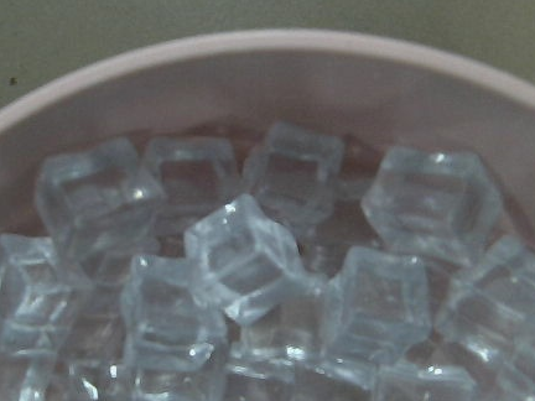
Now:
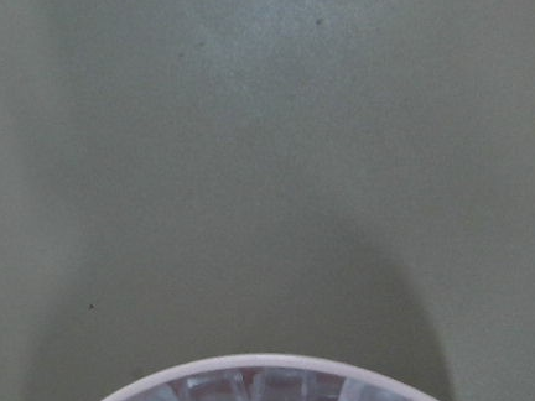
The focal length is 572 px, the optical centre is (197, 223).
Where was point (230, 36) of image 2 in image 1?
out of view
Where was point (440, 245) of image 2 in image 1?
[499, 23]
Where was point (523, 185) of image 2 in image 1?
out of view
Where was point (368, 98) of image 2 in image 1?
out of view
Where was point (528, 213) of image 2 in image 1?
out of view
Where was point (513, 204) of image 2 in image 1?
out of view
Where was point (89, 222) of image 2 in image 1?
out of view
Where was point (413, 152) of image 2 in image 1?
out of view
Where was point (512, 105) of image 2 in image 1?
out of view
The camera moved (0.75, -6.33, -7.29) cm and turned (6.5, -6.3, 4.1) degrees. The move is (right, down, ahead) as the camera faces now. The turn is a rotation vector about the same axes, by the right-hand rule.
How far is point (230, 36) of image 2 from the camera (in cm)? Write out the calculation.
Match in image 1: out of view, so can't triangulate
Depth ≈ 27.3 cm
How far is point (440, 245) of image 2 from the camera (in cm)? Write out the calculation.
Match in image 1: (499, 23)
Lens distortion: small
With the camera's turn undone = (499, 23) rotated by (-6.5, 6.3, -4.1) degrees = (558, 59)
Parallax in y = 59 − 245 = -186 px
Pixels from centre = 59 − 223 = -164 px
Depth = (focal length × move down − pixels from centre × move ahead) / parallax = (572 × (-6.33) − (-164) × (-7.29)) / (-186) = (-3620.76 − 1195.56) / (-186) = -4816.32 / (-186) = 25.9 cm
